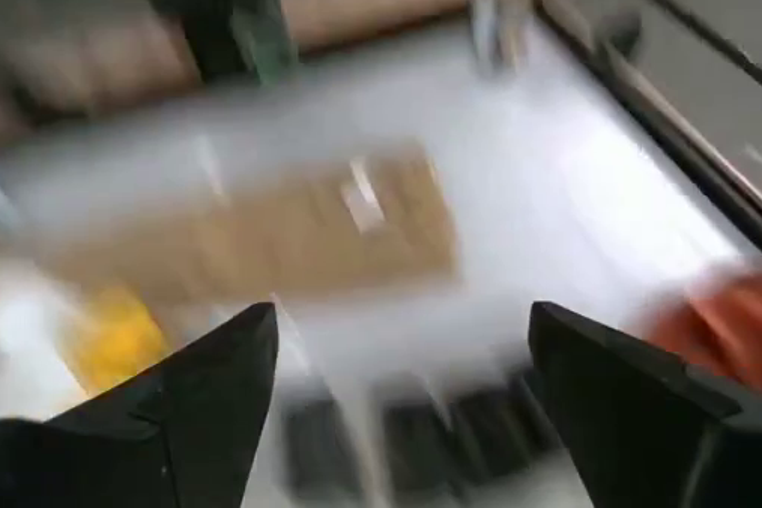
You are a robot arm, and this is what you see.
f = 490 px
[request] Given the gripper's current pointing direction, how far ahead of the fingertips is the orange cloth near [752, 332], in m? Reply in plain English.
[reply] Looking down the gripper's axis, the fingertips are behind the orange cloth near [752, 332] by 0.156m.
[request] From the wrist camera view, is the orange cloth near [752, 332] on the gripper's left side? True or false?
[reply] false
